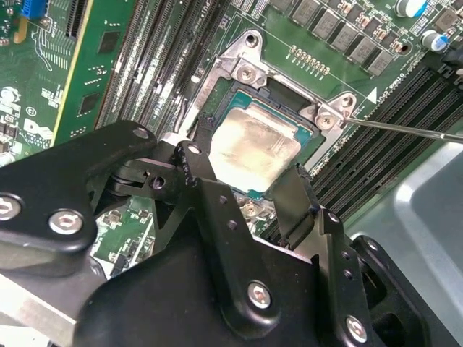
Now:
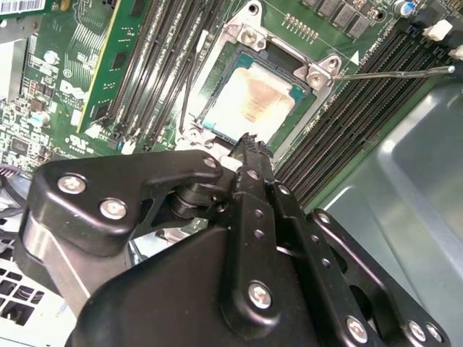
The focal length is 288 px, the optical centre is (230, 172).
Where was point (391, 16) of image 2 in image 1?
[418, 49]
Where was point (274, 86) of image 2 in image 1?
[276, 128]
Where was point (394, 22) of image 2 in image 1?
[421, 55]
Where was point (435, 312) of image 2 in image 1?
out of view
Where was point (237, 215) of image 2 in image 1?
on the gripper
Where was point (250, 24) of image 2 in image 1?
[248, 58]
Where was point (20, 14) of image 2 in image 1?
out of view
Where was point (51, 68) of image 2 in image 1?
[12, 105]
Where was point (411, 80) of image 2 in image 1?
[436, 123]
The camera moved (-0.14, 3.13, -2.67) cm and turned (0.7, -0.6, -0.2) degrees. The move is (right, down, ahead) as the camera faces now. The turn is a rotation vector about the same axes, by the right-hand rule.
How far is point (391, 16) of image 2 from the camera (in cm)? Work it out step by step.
In image 1: (418, 49)
Lens distortion: small
Without the rotation = (418, 49) rotated by (-0.7, 0.6, 0.2) degrees = (422, 53)
Shift in y = 53 − 16 = 37 px
Pixels from centre = 53 − 172 = -119 px
Depth = (focal length × move down − pixels from centre × move ahead) / shift = (288 × 3.13 − (-119) × (-2.67)) / 37 = (901.44 − 317.73) / 37 = 583.71 / 37 = 15.8 cm
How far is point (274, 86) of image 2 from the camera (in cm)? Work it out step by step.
In image 1: (276, 128)
Lens distortion: small
Without the rotation = (276, 128) rotated by (-0.7, 0.6, 0.2) degrees = (279, 132)
Shift in y = 132 − 86 = 46 px
Pixels from centre = 132 − 172 = -40 px
Depth = (focal length × move down − pixels from centre × move ahead) / shift = (288 × 3.13 − (-40) × (-2.67)) / 46 = (901.44 − 106.8) / 46 = 794.64 / 46 = 17.3 cm
